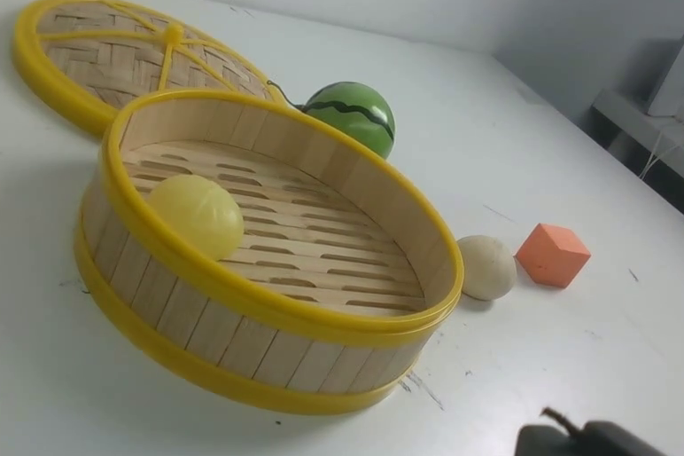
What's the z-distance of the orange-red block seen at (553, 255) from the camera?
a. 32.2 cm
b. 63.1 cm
b. 63.1 cm
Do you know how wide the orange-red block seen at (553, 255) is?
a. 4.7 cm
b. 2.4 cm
a. 4.7 cm
